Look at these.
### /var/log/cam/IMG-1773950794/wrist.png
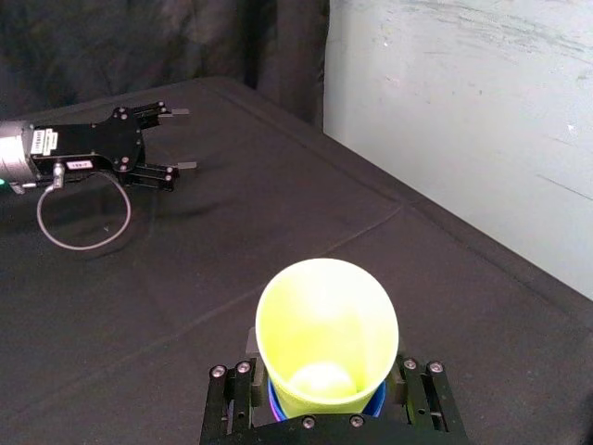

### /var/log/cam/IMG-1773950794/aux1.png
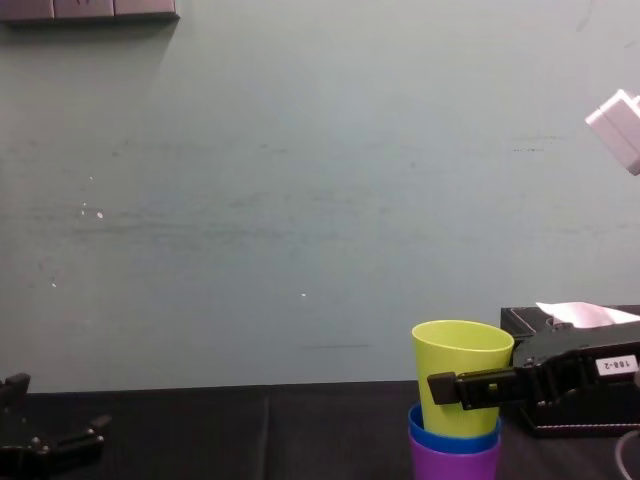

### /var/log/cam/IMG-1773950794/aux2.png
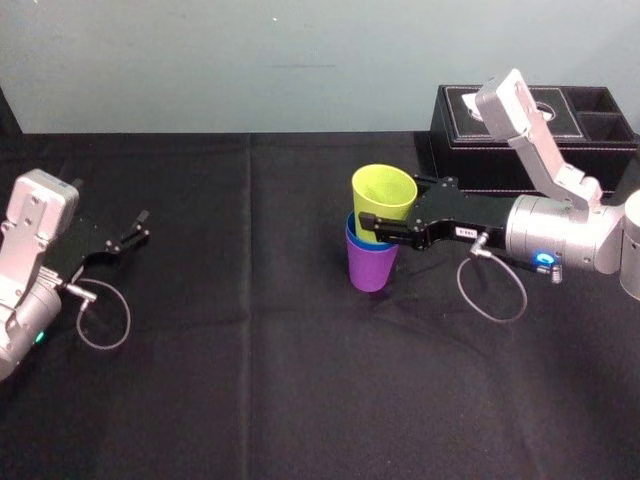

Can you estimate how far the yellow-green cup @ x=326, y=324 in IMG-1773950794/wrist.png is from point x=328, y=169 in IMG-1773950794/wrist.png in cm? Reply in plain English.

The estimated distance from the yellow-green cup @ x=326, y=324 in IMG-1773950794/wrist.png to point x=328, y=169 in IMG-1773950794/wrist.png is 37.2 cm.

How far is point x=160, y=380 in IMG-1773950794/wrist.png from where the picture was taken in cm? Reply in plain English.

Point x=160, y=380 in IMG-1773950794/wrist.png has a depth from the camera of 29.1 cm.

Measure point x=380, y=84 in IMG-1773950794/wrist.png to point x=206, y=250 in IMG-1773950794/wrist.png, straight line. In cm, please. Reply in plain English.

The distance from point x=380, y=84 in IMG-1773950794/wrist.png to point x=206, y=250 in IMG-1773950794/wrist.png is 61.9 cm.

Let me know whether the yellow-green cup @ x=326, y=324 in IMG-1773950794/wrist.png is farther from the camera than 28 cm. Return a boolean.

False

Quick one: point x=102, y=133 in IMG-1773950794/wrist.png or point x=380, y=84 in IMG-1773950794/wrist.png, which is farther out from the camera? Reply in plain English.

Of point x=380, y=84 in IMG-1773950794/wrist.png and point x=102, y=133 in IMG-1773950794/wrist.png, the one sitting further away is point x=380, y=84 in IMG-1773950794/wrist.png.

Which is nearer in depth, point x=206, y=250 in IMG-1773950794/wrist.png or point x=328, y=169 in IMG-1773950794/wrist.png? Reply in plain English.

Comparing point x=206, y=250 in IMG-1773950794/wrist.png with point x=328, y=169 in IMG-1773950794/wrist.png, the nearer to the camera is point x=206, y=250 in IMG-1773950794/wrist.png.

